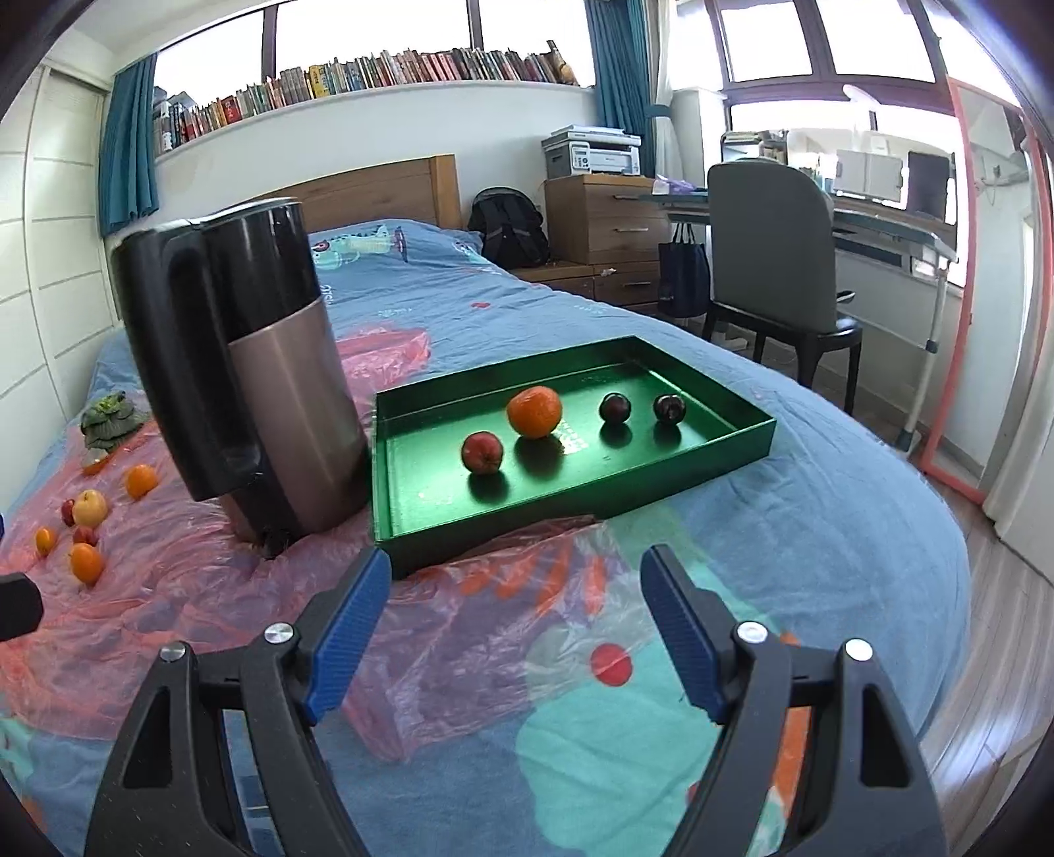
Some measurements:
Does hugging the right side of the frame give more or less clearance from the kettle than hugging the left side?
More.
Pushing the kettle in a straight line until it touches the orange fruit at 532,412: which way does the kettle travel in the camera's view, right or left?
Right.
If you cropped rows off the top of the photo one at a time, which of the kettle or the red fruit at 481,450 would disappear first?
The kettle.
